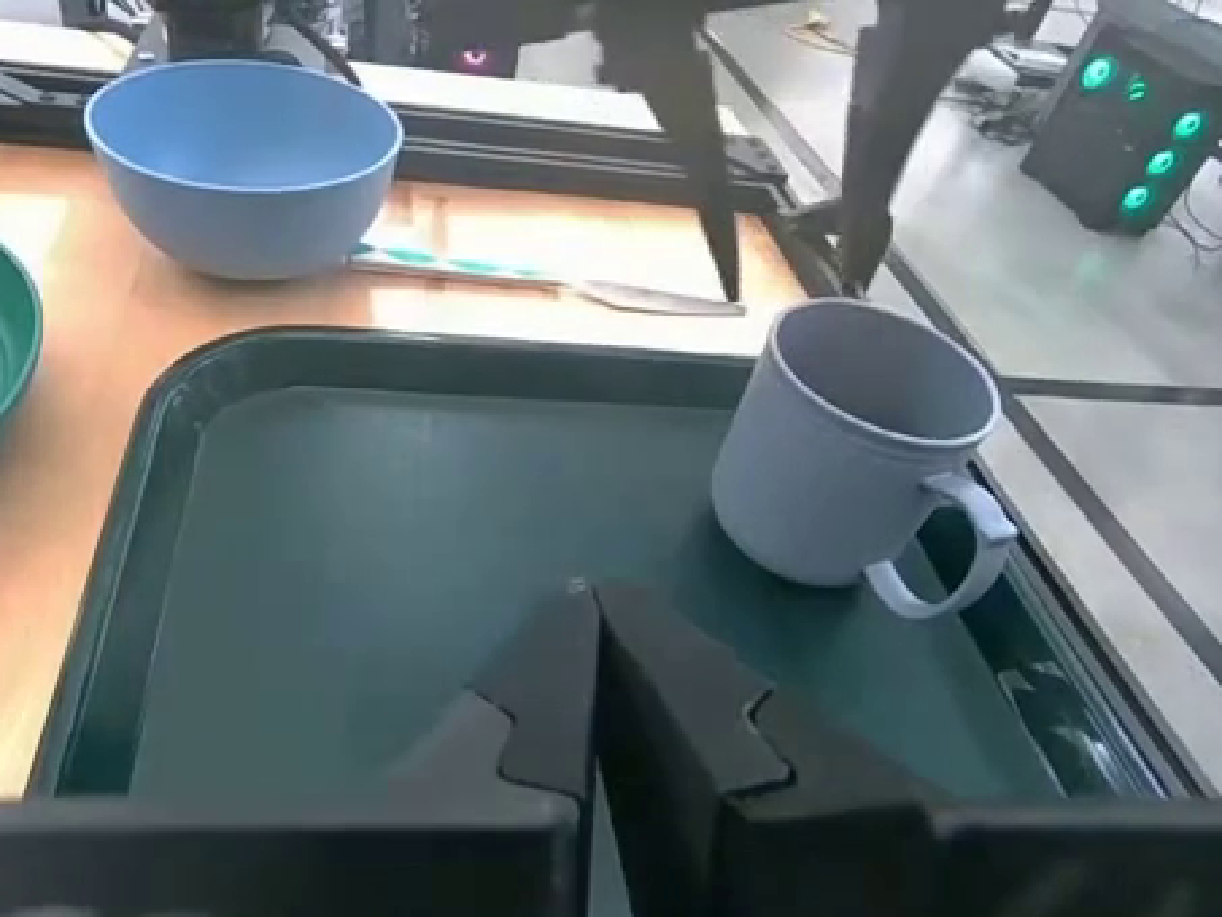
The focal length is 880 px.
[request] How much is the width of the pale mug? (in cm) Reply in plain English.
[reply] 9.8 centimeters or so.
